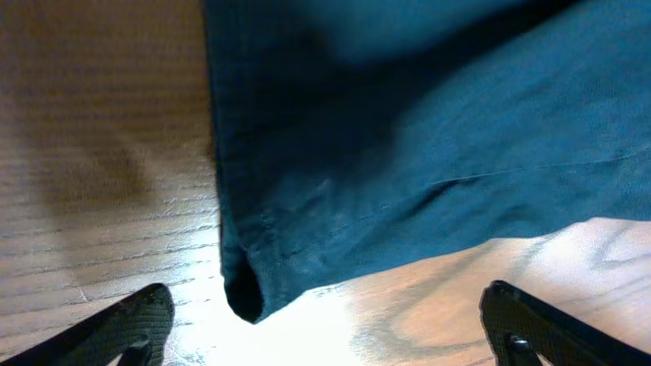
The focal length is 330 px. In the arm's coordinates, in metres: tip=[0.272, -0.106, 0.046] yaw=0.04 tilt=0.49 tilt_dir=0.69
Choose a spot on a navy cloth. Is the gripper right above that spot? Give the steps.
Navy cloth: at (432, 126)
Going straight down, the gripper lands at: (282, 247)
Gap right in the picture ≈ 0.070 m
Gap up in the picture ≈ 0.051 m
Picture right, in the arm's axes = (cos(yaw), sin(yaw)) = (cos(0.04), sin(0.04)) = (0.999, 0.040)
Picture up, in the arm's axes = (-sin(yaw), cos(yaw)) = (-0.040, 0.999)
Move = gap right × picture right + gap up × picture up = 0.070 × (0.999, 0.040) + 0.051 × (-0.040, 0.999) = (0.068, 0.054) m
New position = tip + move = (0.272, -0.106) + (0.068, 0.054) = (0.340, -0.052) m
Length of the move = √(0.068² + 0.054²) = 0.087 m
Lined up (within 0.02 m)? 0.087 ≥ 0.02, so no
